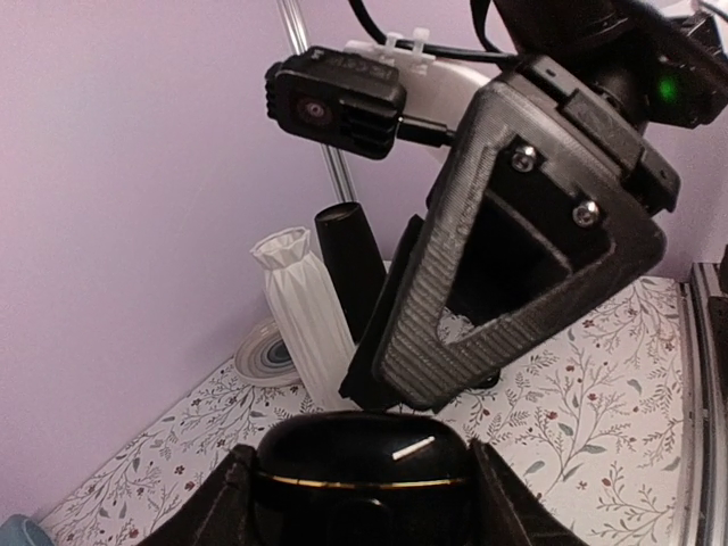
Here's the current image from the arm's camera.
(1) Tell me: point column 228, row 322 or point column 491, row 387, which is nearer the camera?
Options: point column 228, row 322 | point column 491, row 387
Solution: point column 491, row 387
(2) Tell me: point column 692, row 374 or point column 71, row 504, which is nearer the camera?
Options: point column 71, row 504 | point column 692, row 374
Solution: point column 692, row 374
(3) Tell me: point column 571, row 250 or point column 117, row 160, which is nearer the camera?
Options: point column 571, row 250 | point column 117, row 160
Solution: point column 571, row 250
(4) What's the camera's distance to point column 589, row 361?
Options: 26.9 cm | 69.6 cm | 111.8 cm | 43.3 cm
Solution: 43.3 cm
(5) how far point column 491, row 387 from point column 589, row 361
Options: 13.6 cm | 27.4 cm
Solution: 13.6 cm
